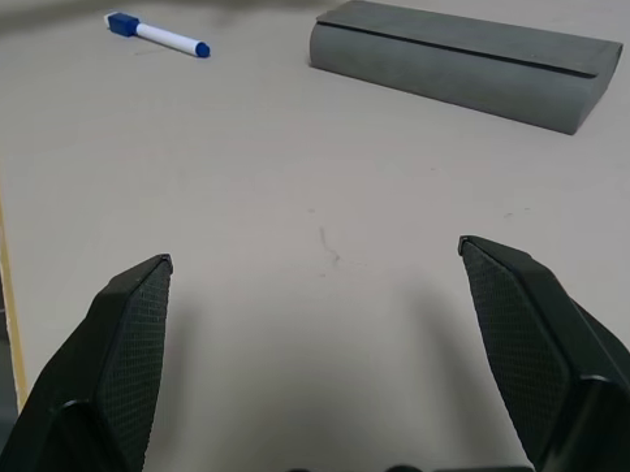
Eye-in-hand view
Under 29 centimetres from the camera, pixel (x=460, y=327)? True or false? true
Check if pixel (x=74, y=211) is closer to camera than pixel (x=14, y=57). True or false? true
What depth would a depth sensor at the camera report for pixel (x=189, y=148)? about 24.9 centimetres
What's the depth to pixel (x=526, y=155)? about 25.0 centimetres
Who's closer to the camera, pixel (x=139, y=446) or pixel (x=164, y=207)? pixel (x=139, y=446)
